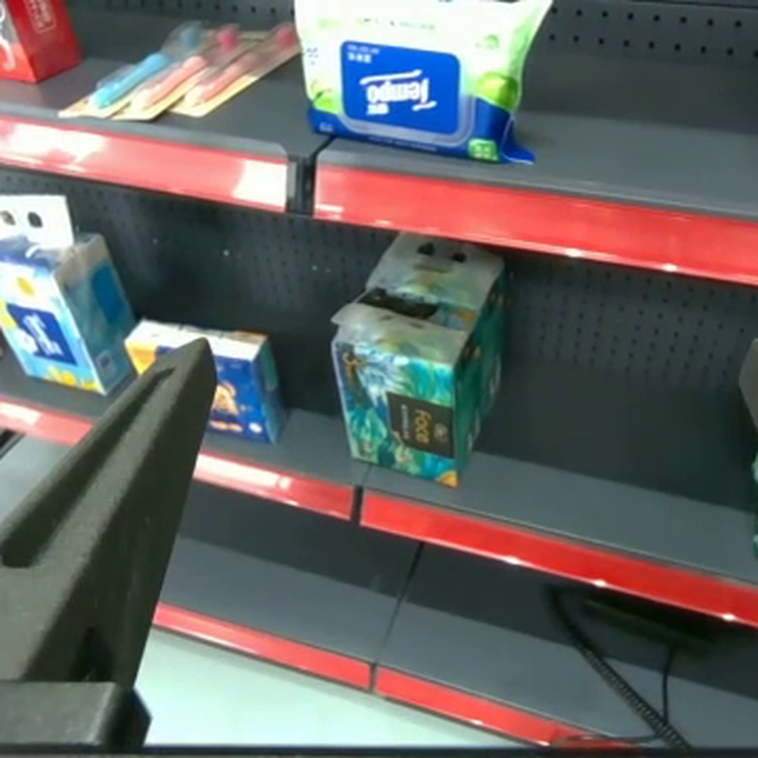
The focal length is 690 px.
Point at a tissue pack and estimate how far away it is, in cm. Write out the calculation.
Pixel: (49, 287)
Opposite edges: (31, 242), (89, 391)
Apparent size = √((89 − 31)² + (391 − 242)²) = 160 px
Physical size ≈ 18.1 cm
Depth = focal length × physical size / apparent size = 690 × 18.1 / 160 = 78.1 cm
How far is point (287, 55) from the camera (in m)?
0.66
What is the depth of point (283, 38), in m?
0.68
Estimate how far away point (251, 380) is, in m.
0.73
